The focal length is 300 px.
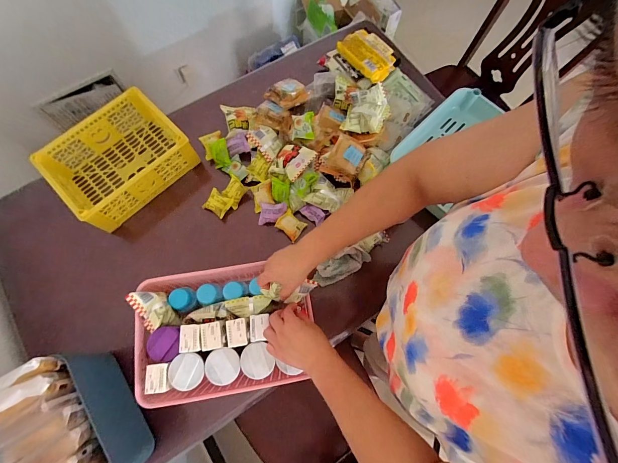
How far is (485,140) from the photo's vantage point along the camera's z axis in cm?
33.7

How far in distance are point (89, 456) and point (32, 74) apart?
4.173 ft

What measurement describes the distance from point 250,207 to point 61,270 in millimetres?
464

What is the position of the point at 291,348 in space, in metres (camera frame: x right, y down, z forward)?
(-0.030, 0.199, 0.504)

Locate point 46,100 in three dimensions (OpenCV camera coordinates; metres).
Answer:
(-1.003, -0.503, 1.131)

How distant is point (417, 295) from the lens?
357 millimetres

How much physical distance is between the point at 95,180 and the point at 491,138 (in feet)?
2.855

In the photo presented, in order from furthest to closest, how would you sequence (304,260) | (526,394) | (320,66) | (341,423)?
(320,66)
(304,260)
(341,423)
(526,394)

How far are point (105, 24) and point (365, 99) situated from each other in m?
0.988

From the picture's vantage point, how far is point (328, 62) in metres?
0.843

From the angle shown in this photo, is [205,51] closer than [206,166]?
No

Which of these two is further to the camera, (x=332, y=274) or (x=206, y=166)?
(x=206, y=166)

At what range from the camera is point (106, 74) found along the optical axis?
1.172 m

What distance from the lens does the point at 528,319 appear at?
23.1cm

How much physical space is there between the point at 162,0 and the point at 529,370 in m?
1.375

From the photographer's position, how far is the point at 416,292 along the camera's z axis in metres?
0.362

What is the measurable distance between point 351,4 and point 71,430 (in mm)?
1682

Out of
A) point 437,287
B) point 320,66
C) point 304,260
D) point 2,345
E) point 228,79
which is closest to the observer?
point 437,287

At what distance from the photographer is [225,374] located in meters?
0.551

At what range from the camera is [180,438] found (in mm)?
610

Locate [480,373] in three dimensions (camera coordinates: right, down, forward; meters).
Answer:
(0.142, 0.118, 0.245)

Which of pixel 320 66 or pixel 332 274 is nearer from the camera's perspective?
pixel 332 274

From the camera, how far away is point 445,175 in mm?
384
